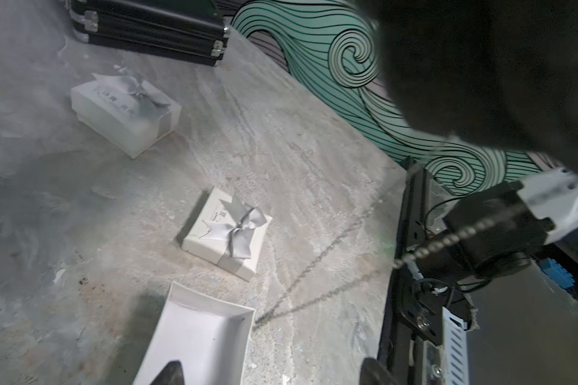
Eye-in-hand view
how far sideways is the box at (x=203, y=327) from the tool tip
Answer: 58mm left
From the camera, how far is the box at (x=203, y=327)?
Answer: approx. 230mm
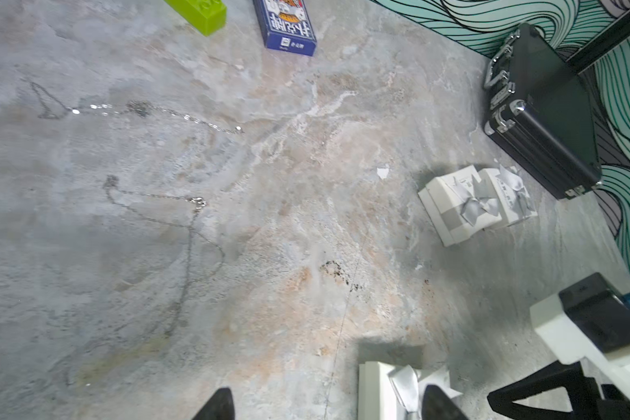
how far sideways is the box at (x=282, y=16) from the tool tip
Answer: 51mm left
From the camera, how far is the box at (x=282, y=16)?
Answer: approx. 313mm
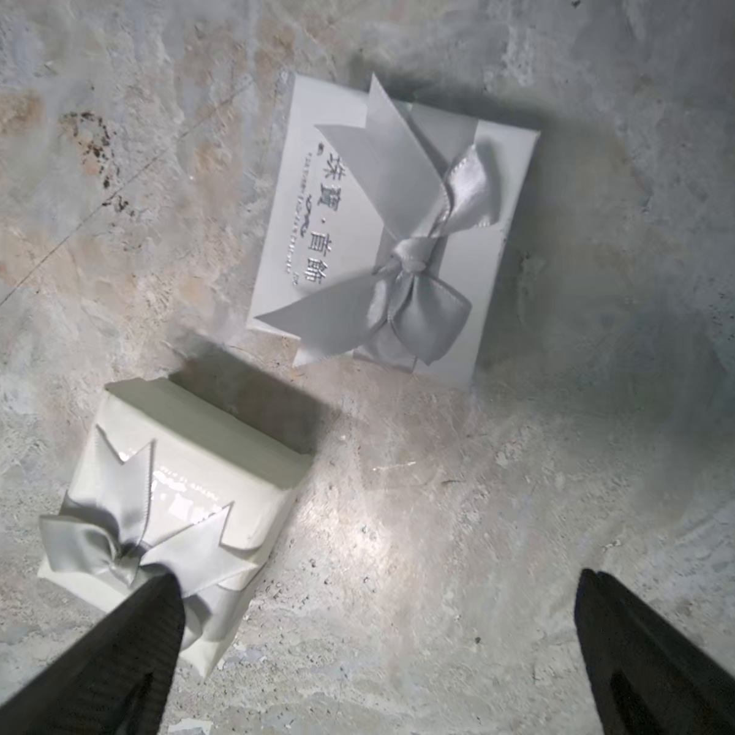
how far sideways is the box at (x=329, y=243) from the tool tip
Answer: 16mm left
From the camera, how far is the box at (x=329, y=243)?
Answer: approx. 144mm
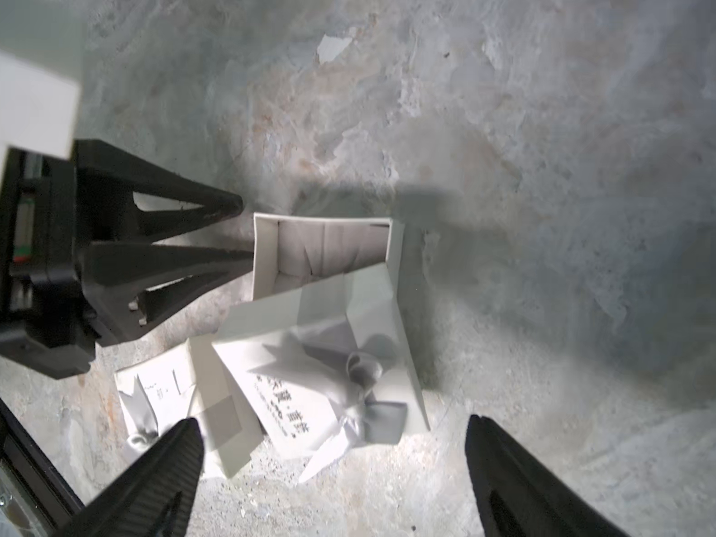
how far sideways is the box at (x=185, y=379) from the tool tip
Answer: 81mm left
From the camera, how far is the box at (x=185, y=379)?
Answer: approx. 171mm
